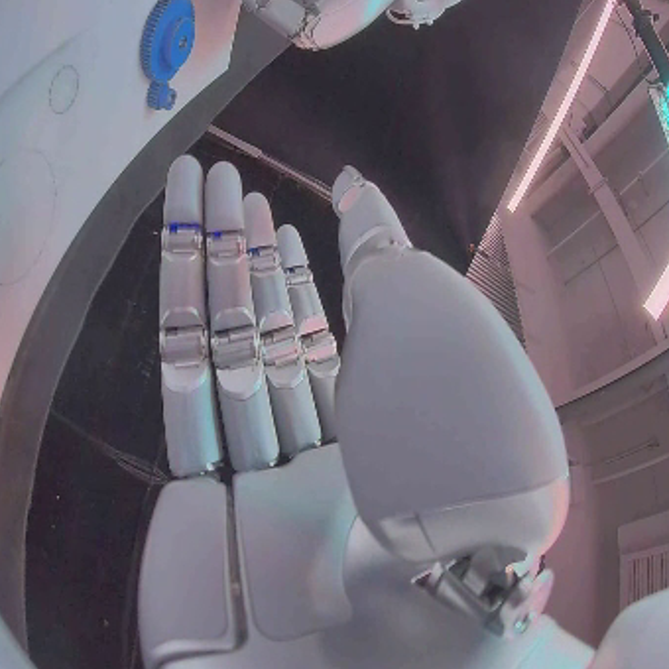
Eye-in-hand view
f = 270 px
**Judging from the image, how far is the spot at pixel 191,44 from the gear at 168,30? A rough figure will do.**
3 cm

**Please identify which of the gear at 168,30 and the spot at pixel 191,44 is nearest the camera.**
the gear at 168,30

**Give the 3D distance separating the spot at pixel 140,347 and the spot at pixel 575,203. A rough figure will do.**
344 cm

